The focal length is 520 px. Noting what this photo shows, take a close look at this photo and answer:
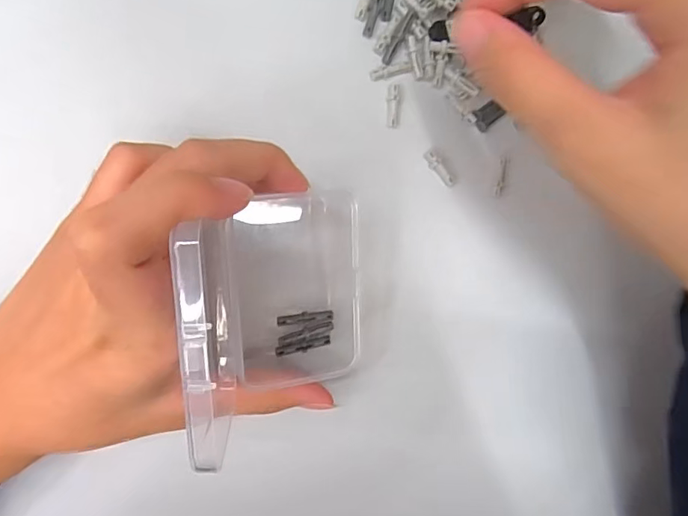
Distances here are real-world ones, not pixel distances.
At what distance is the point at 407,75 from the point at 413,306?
10.5 centimetres

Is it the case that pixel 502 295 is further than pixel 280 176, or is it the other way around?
pixel 502 295

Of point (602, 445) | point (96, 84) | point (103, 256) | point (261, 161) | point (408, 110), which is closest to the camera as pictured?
point (103, 256)

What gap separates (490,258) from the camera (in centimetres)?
24.5

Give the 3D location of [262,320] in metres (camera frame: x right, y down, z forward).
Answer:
(-0.036, 0.028, 0.226)

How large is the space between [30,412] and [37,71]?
5.29 inches

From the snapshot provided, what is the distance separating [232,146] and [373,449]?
0.153m

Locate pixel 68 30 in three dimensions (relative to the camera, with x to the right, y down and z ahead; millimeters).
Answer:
(-112, -93, 205)

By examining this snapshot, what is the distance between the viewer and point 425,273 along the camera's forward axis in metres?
0.241

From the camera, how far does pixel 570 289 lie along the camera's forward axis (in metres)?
0.252

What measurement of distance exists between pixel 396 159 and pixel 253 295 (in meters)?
0.090

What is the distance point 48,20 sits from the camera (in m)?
0.203

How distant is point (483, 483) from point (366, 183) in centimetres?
15.4

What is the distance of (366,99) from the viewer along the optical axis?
23.4 cm

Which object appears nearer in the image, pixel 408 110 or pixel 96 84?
pixel 96 84

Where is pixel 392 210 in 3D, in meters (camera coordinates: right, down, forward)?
(0.022, -0.022, 0.239)

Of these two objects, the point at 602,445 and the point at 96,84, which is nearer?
the point at 96,84

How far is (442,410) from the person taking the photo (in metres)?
0.245

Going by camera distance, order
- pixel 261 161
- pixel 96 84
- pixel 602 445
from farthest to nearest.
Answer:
pixel 602 445, pixel 96 84, pixel 261 161

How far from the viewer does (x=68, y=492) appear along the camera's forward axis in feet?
0.689

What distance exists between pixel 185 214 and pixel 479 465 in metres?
0.195

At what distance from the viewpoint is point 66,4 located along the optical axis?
204 mm

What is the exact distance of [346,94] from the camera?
0.233m
